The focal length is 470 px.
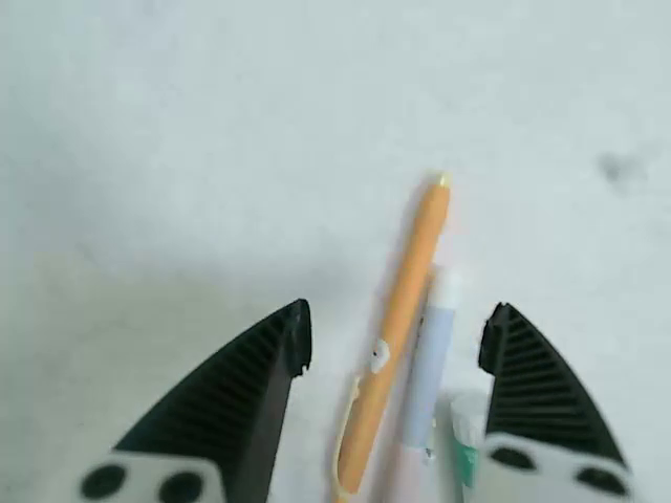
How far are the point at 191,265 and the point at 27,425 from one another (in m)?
0.103

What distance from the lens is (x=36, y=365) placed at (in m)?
0.201

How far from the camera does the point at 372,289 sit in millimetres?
190

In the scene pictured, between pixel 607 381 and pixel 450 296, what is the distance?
7.1 cm

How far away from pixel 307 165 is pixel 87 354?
0.122 meters

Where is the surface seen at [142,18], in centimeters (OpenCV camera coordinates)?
(-8.0, -9.2, 18.7)

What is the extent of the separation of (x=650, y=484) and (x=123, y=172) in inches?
9.76

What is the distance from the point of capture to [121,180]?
0.192 meters

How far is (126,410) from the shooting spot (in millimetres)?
201

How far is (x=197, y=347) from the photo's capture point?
19.7 centimetres

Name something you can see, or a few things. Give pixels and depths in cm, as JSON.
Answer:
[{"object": "orange pen", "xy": [397, 335], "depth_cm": 18.6}, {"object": "pale blue pen", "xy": [430, 367], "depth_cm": 18.8}]

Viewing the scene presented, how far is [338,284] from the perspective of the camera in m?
0.191

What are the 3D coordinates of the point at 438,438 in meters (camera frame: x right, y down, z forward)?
(0.037, 0.076, 0.192)

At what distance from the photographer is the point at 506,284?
0.611 feet

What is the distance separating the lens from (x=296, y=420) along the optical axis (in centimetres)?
19.7
